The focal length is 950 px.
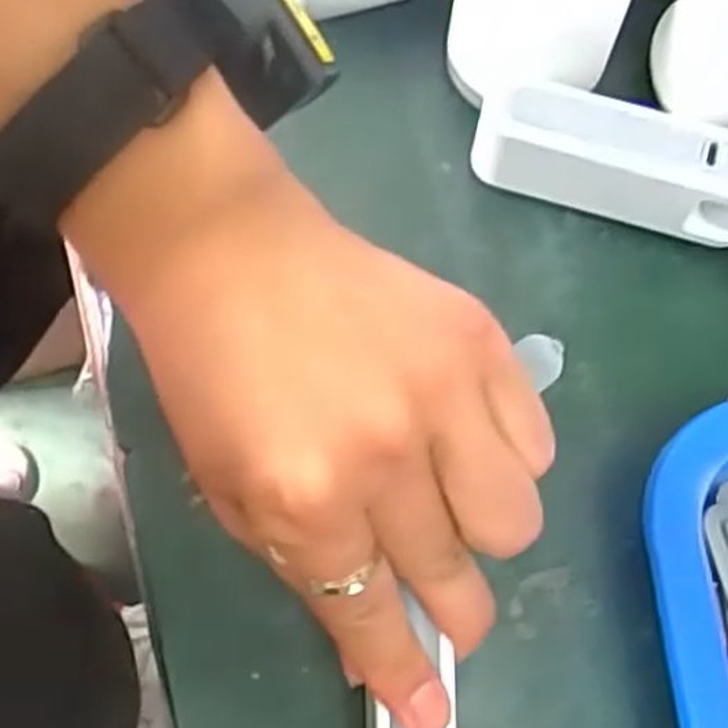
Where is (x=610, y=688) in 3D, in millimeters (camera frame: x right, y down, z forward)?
(83, 110, 310)

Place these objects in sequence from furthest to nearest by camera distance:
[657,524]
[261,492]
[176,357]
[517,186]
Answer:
[517,186], [657,524], [176,357], [261,492]

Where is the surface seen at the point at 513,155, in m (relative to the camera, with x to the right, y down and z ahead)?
(0.051, -0.071, 0.333)

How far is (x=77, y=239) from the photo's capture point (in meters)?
0.25

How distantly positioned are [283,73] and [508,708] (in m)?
0.21

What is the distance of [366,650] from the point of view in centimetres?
24.6

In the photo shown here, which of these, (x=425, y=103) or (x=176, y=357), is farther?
(x=425, y=103)

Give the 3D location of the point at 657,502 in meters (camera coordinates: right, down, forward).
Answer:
(0.095, 0.045, 0.302)

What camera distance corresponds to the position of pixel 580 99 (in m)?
0.33

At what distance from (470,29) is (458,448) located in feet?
0.60

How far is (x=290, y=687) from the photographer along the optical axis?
0.30m

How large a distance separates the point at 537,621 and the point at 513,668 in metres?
0.02

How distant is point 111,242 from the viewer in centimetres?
24.7

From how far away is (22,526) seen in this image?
241mm

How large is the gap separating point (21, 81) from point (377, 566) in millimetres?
144

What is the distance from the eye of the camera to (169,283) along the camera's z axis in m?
0.24

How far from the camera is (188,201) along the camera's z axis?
9.54 inches

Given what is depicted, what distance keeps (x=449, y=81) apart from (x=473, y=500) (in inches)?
7.49

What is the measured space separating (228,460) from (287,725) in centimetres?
11.8

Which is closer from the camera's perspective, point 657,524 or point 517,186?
point 657,524

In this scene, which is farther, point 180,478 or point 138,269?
point 180,478

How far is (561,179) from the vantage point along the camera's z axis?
339 millimetres

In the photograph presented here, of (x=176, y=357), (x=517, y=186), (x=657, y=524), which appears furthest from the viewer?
(x=517, y=186)
